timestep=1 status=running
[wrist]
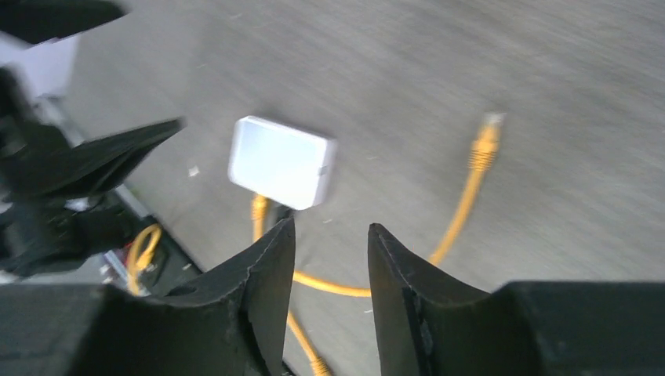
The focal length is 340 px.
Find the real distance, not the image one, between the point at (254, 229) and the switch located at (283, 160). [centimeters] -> about 10 cm
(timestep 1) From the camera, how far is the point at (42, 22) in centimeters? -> about 23 cm
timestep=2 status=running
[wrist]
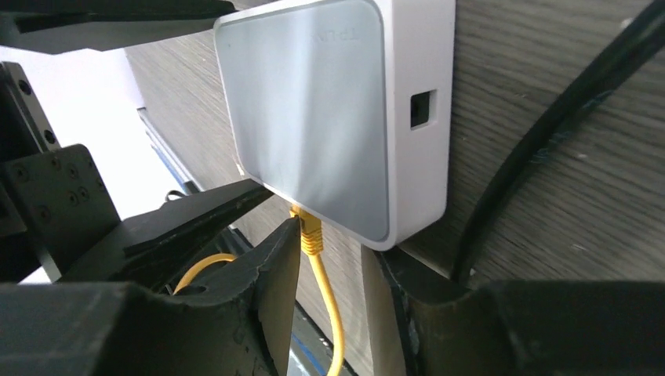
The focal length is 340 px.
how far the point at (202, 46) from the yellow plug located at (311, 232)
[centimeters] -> about 15 cm
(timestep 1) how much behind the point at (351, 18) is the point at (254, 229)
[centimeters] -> about 9 cm
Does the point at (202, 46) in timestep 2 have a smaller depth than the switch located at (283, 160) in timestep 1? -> yes
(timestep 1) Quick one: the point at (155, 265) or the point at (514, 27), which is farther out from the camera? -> the point at (155, 265)
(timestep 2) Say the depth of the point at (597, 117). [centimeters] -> about 7 cm
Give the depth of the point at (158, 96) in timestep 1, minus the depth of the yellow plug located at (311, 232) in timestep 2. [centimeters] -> 28 cm
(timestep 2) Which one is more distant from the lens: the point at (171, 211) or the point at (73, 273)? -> the point at (171, 211)
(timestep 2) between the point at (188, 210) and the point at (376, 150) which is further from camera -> the point at (188, 210)
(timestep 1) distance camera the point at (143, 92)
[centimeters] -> about 46 cm
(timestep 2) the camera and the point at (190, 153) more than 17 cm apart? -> yes
